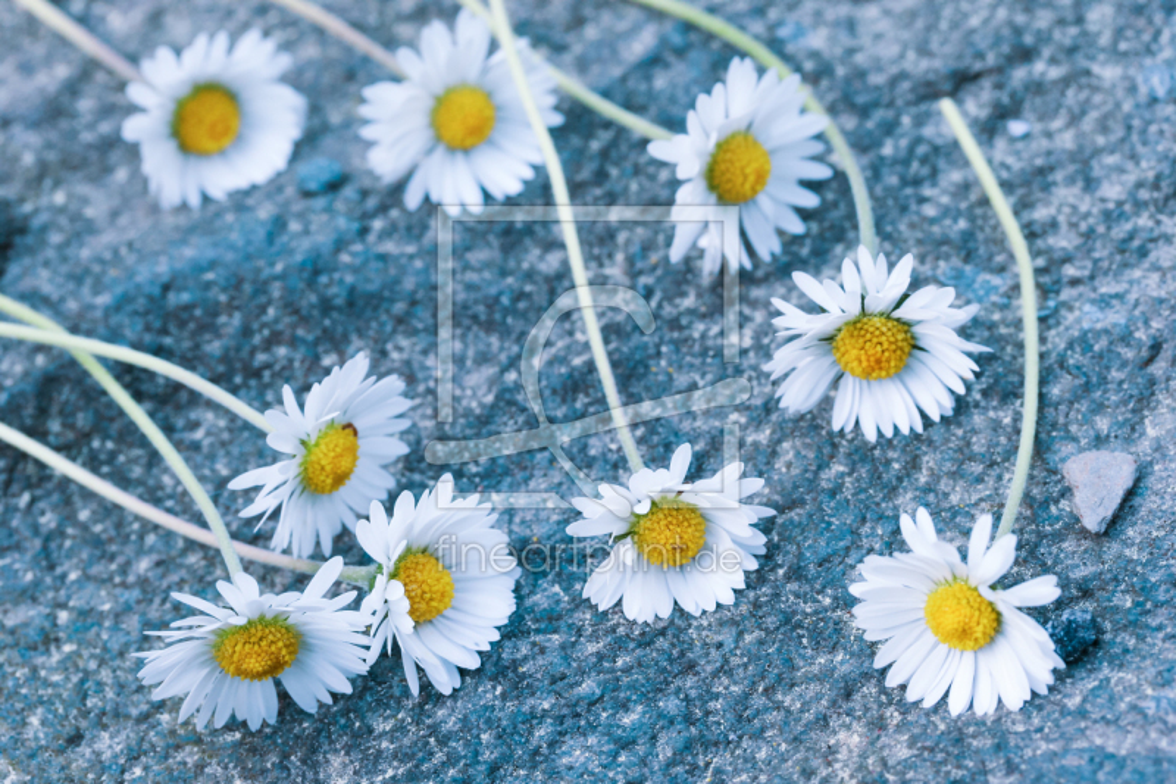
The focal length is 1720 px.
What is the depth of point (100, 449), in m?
0.190
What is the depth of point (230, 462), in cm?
18.7
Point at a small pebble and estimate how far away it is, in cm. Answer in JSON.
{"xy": [1098, 486], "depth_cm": 17.0}
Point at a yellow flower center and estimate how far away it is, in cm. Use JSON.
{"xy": [257, 649], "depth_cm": 16.1}
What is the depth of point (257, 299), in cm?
19.5
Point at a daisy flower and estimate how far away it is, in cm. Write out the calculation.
Position in the image: (259, 652)
Opposite edges: (141, 678), (368, 619)
Size in the image = √((368 − 141)² + (678 − 619)²) = 235 px
Real size ≈ 2.2 cm
Distance = focal length × real size ÷ size in the image = 1720 × 2.2 ÷ 235 = 16.1 cm
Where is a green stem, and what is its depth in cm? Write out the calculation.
Position in the image: (1025, 308)
Opposite edges: (954, 102), (1010, 528)
Size in the image = √((1010 − 954)² + (528 − 102)²) = 430 px
Real size ≈ 4.5 cm
Distance = focal length × real size ÷ size in the image = 1720 × 4.5 ÷ 430 = 18.0 cm
